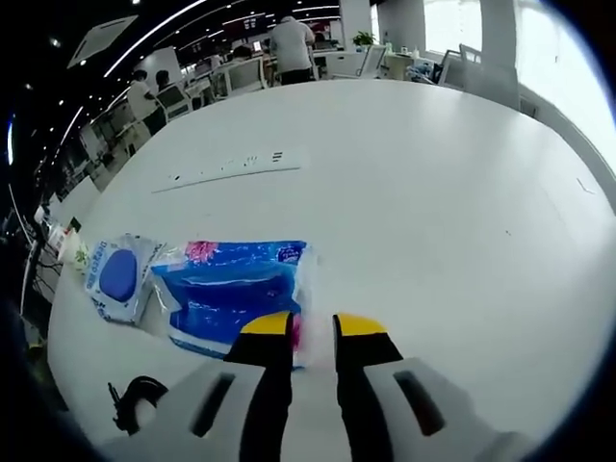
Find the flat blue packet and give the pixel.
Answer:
(117,274)

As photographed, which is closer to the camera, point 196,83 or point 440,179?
point 440,179

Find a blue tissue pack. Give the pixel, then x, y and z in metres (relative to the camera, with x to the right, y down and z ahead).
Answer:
(236, 294), at (-0.051, 0.045, 0.127)

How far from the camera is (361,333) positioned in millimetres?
84

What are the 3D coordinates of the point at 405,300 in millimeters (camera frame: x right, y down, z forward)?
(71, 55, 135)

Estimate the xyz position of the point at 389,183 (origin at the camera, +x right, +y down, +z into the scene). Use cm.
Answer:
(8.8, -5.0, 21.5)

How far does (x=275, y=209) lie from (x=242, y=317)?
118 mm

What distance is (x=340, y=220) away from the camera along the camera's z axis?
19.2 cm

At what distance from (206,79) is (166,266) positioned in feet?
11.722

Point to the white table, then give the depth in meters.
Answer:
(433, 192), 0.198 meters

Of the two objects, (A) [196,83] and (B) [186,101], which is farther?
(A) [196,83]

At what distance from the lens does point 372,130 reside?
0.989ft

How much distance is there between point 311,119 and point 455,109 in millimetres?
406

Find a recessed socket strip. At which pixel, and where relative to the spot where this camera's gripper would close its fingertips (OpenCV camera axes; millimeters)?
(226, 168), offset (-142, -146, 158)

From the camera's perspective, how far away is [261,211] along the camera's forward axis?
0.215 metres

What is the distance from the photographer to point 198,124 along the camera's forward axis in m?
0.509

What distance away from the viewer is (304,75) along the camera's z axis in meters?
1.891

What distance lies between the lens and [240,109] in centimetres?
50.8

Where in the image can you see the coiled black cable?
(135, 395)

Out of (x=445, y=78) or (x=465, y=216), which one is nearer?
(x=465, y=216)

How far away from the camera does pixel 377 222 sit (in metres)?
0.184

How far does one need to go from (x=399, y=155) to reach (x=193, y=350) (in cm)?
32.2
